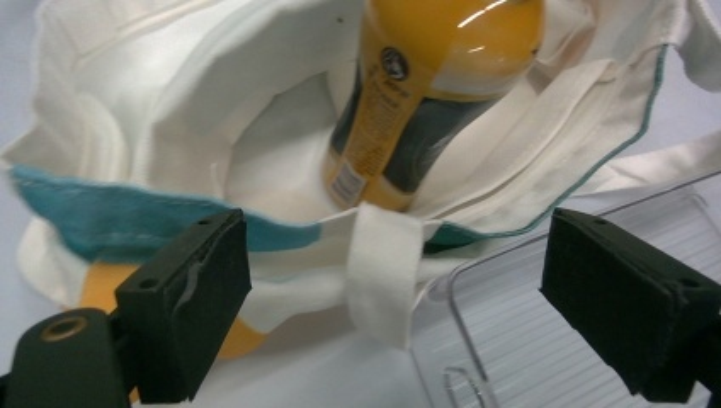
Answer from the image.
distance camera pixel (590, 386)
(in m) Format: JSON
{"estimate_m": 0.216}

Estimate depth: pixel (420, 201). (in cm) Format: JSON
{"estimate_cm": 22.6}

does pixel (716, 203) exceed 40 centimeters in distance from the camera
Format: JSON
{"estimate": false}

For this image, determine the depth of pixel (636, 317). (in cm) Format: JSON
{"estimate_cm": 6.8}

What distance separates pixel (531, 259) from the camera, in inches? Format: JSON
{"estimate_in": 9.1}

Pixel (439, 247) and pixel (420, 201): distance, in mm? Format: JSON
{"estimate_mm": 73}

